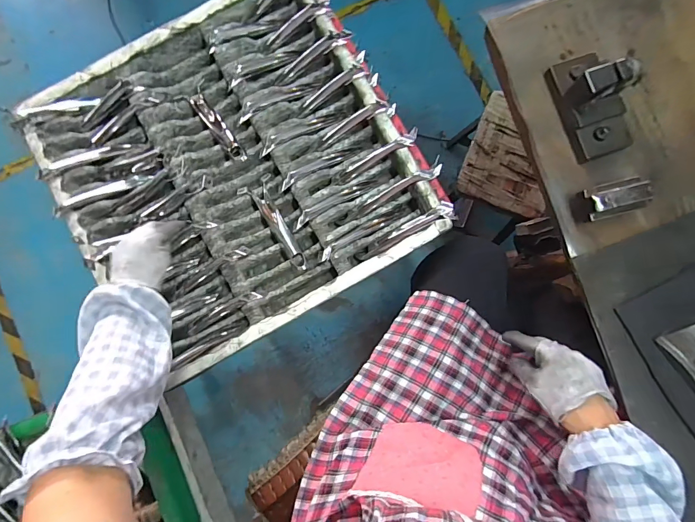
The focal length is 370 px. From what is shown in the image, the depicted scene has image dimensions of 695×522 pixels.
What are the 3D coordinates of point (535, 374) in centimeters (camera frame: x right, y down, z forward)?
(21.7, 13.1, 43.1)

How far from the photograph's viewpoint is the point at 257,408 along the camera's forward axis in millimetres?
1201

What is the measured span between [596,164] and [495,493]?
1.373 ft

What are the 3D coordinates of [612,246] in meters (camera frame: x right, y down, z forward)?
(0.335, -0.018, 0.471)

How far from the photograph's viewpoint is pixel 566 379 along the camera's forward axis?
0.396 metres

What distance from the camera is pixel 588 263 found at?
1.570ft

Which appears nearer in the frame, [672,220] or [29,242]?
[672,220]

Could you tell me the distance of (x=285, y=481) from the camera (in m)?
0.568

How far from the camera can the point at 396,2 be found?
51.25 inches

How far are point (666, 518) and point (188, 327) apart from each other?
0.641 metres

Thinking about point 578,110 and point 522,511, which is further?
point 578,110

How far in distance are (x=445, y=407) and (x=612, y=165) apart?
1.266ft

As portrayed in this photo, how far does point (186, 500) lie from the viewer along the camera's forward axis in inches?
22.30

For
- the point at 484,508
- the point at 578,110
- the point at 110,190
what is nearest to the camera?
the point at 484,508

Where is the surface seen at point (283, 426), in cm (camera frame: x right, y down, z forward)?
(-20.3, 52.1, 117.9)

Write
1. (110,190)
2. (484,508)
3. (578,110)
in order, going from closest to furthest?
(484,508), (578,110), (110,190)

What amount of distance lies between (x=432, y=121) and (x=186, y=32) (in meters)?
0.835

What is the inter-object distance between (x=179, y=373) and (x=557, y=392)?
0.524 metres

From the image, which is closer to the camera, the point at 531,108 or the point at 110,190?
the point at 531,108

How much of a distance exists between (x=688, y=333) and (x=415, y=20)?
125.7 centimetres

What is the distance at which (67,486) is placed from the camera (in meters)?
0.317

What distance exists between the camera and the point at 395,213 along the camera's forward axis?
25.84 inches

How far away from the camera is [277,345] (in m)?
1.213
